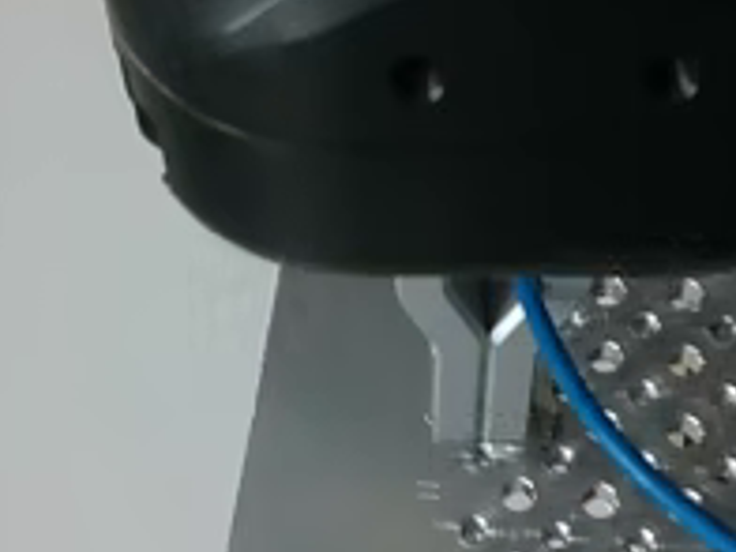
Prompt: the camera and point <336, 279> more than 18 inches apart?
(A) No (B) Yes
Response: A

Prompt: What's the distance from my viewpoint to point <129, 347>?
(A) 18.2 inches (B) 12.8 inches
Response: B

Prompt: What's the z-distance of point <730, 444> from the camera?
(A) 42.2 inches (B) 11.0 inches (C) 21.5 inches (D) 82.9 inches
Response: B

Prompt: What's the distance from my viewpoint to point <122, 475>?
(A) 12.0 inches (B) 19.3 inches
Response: A

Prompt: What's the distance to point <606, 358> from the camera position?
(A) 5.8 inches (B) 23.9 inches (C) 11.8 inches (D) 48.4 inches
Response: C

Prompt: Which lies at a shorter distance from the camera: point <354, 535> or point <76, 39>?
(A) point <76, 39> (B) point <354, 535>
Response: B

